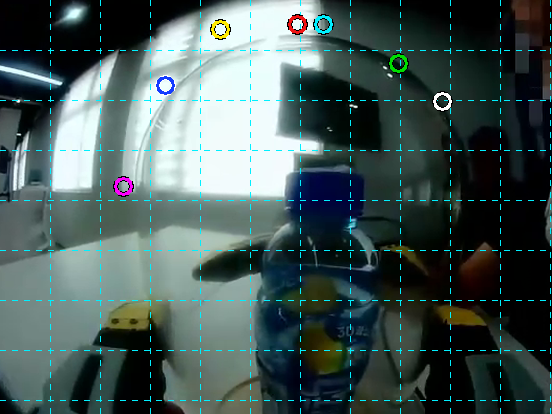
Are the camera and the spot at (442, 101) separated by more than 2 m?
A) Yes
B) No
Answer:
B
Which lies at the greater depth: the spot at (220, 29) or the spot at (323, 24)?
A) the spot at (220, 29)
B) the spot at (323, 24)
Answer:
A
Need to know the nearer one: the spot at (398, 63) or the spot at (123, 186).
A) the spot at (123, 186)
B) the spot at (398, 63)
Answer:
B
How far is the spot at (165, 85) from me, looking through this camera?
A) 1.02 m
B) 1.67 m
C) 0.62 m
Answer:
B
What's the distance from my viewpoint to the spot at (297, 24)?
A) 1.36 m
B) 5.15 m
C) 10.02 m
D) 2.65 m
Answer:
A
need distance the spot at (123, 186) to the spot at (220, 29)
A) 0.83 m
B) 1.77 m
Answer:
B
